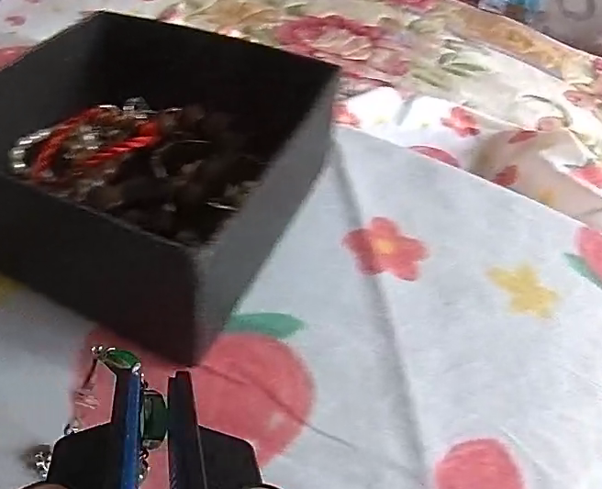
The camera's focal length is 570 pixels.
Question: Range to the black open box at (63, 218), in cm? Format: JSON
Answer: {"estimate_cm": 15.6}

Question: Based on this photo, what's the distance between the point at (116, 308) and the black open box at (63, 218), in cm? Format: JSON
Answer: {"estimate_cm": 3.7}

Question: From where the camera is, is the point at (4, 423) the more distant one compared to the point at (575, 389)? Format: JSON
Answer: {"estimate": false}

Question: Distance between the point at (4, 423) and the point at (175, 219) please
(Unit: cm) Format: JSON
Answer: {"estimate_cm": 9.6}

